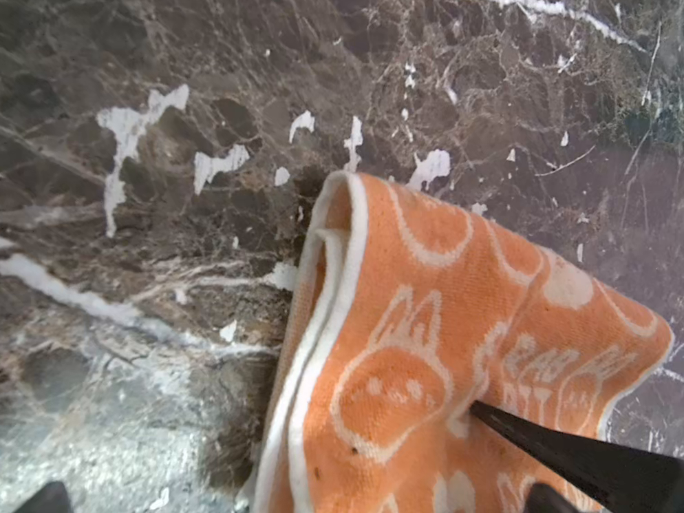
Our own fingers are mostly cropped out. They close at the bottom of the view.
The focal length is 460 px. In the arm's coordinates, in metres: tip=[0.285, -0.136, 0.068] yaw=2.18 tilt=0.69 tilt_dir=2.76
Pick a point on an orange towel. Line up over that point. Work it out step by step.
Orange towel: at (440, 316)
Where the gripper would land: (175, 401)
Error right in the image ≈ 0.097 m
Error up in the image ≈ 0.017 m
Image right, in the arm's axes = (cos(yaw), sin(yaw)) = (cos(2.18), sin(2.18)) = (-0.572, 0.820)
Image up, in the arm's axes = (-sin(yaw), cos(yaw)) = (-0.820, -0.572)
Move = error right · image right + error up · image up = 0.097 · (-0.572, 0.820) + 0.017 · (-0.820, -0.572) = (-0.069, 0.070) m
Goal = tip + move = (0.285, -0.136) + (-0.069, 0.070) = (0.216, -0.066) m
Length of the move = √((-0.069)² + 0.070²) = 0.098 m
Lined up to begin with (within 0.02 m)? 0.098 ≥ 0.02, so no
